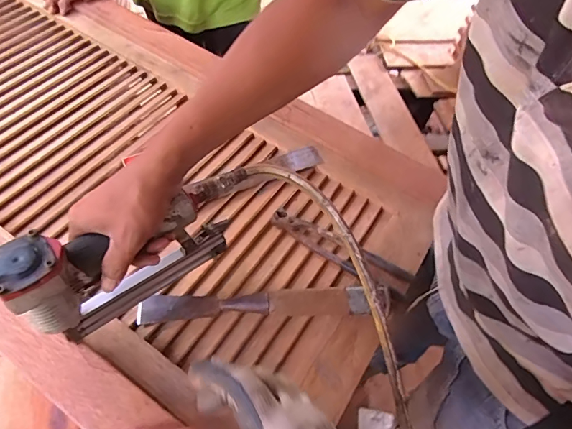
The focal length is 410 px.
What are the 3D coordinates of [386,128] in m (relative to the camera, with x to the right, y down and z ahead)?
(0.494, -0.425, 2.086)

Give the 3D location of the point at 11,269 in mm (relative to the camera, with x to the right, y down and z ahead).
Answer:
(-227, 45, 327)

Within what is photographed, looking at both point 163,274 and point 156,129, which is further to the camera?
point 156,129

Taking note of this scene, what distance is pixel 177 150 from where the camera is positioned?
0.37m

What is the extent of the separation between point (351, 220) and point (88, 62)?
0.60m

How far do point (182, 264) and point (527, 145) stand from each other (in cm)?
38.3

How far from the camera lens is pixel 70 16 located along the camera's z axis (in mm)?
842

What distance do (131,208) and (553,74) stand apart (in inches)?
12.38

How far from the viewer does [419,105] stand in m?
2.16

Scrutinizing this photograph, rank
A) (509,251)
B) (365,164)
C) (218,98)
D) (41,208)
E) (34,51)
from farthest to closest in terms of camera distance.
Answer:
(34,51) → (365,164) → (41,208) → (218,98) → (509,251)

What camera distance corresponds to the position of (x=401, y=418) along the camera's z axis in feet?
1.74

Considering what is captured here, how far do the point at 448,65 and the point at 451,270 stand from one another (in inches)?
80.10

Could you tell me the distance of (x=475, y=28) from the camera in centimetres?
26.9

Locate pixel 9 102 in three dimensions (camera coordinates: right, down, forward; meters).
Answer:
(-0.490, -0.198, 0.699)

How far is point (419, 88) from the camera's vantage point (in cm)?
220.4

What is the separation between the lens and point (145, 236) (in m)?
0.37

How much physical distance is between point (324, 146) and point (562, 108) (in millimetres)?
537

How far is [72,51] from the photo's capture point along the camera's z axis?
0.81 m

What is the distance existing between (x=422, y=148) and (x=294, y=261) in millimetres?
1538

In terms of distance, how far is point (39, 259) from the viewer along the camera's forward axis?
1.117ft

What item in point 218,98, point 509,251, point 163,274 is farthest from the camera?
point 163,274

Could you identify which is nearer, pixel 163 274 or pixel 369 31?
pixel 369 31

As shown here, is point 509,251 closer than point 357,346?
Yes
